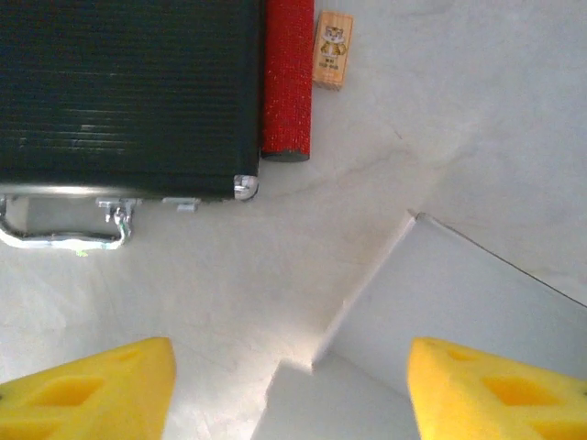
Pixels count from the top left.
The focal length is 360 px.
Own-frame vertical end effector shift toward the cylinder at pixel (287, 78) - Up.
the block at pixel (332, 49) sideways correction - Right by 0.036 meters.
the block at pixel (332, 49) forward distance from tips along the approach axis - 0.258 meters.
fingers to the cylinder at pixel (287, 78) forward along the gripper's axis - 0.219 meters.
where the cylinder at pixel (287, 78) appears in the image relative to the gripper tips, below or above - Above.
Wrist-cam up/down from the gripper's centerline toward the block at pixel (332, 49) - Up.
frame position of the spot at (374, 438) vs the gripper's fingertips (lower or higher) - Lower.
